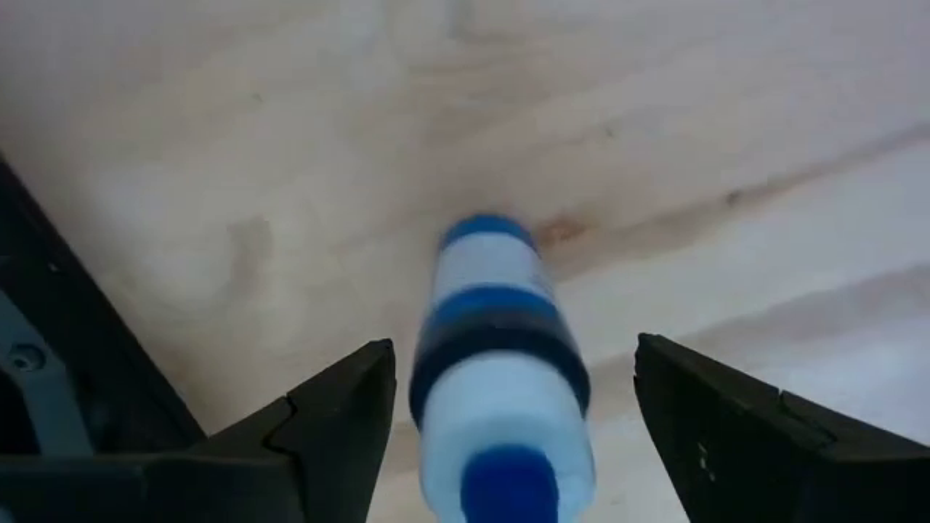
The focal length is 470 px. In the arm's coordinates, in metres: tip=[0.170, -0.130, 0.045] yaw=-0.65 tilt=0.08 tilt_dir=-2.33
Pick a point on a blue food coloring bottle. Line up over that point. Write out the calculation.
Blue food coloring bottle: pixel (497, 372)
Where the gripper would land: (512, 347)
Error right in the picture ≈ -0.004 m
Error up in the picture ≈ 0.011 m, after correcting for the viewing angle (in raw pixels, the point is below the landing spot)
Picture right, in the arm's axes = (cos(yaw), sin(yaw)) = (cos(-0.65), sin(-0.65)) = (0.796, -0.605)
Picture up, in the arm's axes = (-sin(yaw), cos(yaw)) = (0.605, 0.796)
Move = error right × picture right + error up × picture up = -0.004 × (0.796, -0.605) + 0.011 × (0.605, 0.796) = (0.003, 0.011) m
New position = tip + move = (0.170, -0.130) + (0.003, 0.011) = (0.173, -0.119) m
Distance to move = √(0.003² + 0.011²) = 0.011 m
Lined up to begin with (within 0.02 m)? 0.011 < 0.02, so yes
